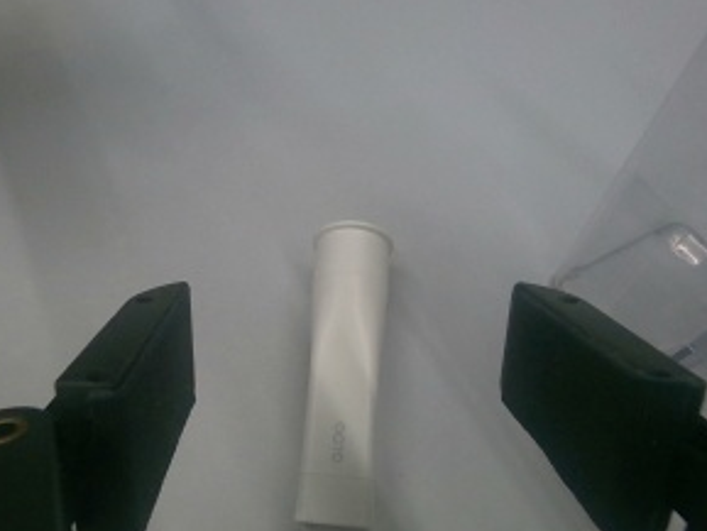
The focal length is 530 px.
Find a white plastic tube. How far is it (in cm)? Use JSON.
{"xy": [353, 245], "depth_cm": 16.6}
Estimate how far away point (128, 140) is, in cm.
23.1
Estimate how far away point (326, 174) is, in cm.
21.2
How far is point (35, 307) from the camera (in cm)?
19.3
